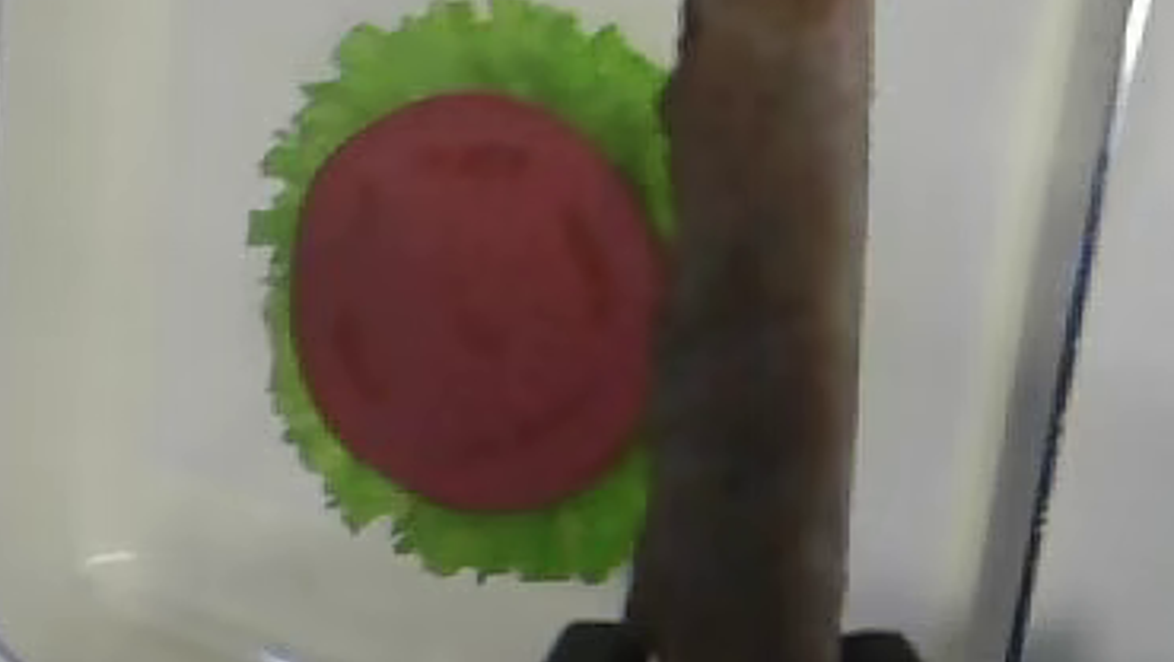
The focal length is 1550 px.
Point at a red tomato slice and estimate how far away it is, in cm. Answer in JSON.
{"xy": [475, 249], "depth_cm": 29.6}
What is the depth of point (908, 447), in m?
0.292
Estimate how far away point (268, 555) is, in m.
0.362
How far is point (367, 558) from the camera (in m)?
0.349
